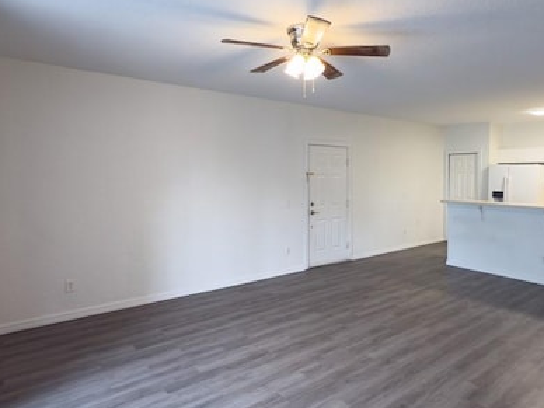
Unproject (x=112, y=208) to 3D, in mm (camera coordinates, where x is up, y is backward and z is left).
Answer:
(-22, -4249, 1793)

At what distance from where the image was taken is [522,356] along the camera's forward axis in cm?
295

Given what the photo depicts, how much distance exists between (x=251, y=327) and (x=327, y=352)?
0.89m

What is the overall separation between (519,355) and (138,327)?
358 centimetres

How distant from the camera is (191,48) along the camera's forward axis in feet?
10.1

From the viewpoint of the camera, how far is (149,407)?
257cm

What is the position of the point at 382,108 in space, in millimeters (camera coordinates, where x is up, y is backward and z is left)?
(1622, -5705, -1876)

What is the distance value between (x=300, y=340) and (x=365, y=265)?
3.01m

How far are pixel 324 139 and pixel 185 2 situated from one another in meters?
3.92

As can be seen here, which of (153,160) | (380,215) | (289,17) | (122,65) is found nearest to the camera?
(289,17)

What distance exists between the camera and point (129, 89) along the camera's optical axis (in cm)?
421

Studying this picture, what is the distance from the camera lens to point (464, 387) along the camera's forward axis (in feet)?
8.44

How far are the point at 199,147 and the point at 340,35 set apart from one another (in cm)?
259

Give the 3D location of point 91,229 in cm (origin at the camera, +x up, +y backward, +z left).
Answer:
(-25, -416, 197)

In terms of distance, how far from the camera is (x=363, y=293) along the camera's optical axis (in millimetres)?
4657

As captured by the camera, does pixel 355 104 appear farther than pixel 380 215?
No

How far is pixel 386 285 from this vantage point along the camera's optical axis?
4976 millimetres

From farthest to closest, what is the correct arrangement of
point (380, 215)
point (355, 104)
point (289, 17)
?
1. point (380, 215)
2. point (355, 104)
3. point (289, 17)

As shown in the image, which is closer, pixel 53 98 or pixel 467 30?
pixel 467 30

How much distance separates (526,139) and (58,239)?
8.10 meters

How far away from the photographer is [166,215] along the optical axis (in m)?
4.56

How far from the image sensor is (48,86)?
12.5 feet
